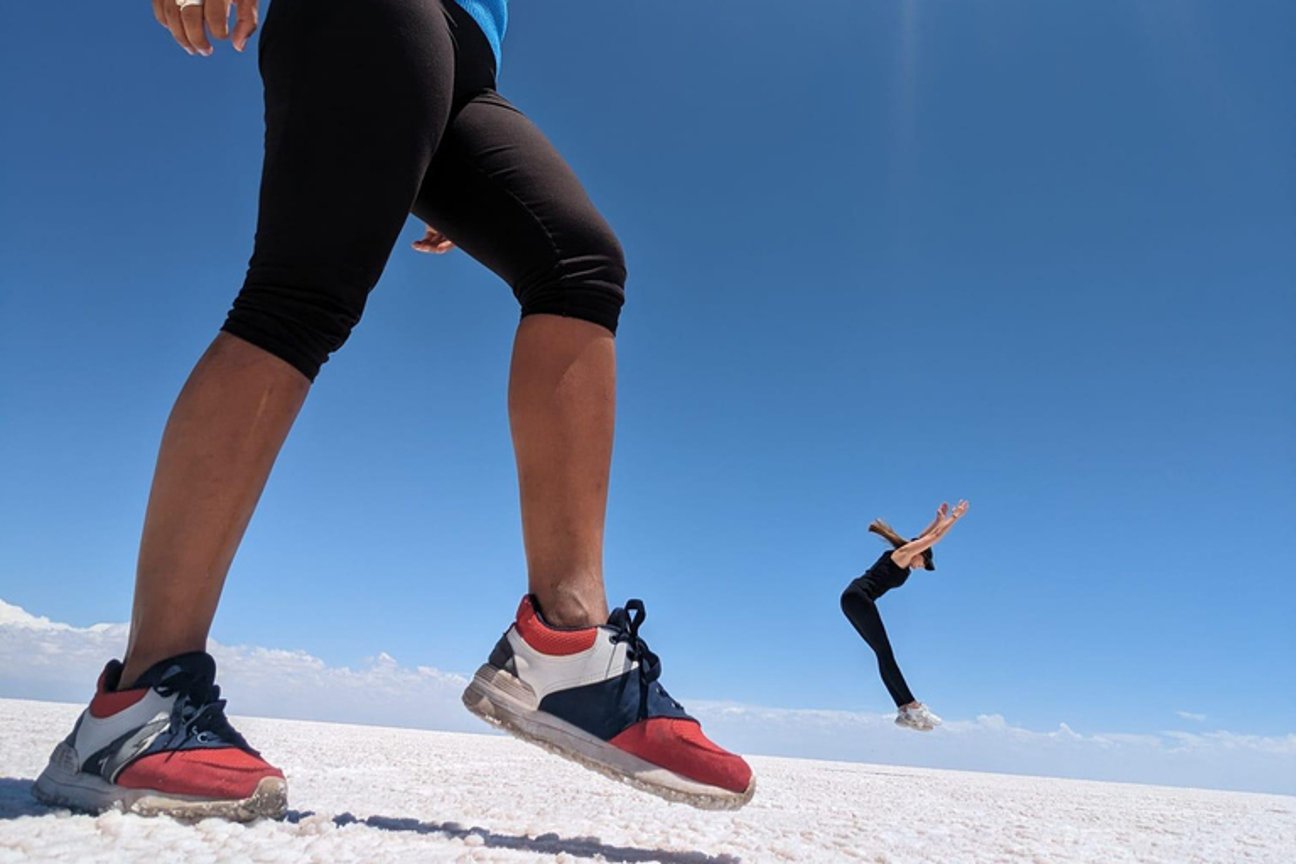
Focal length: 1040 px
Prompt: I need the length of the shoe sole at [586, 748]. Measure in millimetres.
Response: 243 millimetres

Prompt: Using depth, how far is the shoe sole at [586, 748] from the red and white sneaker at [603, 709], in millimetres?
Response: 34 millimetres

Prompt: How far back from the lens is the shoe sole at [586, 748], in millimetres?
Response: 851 millimetres

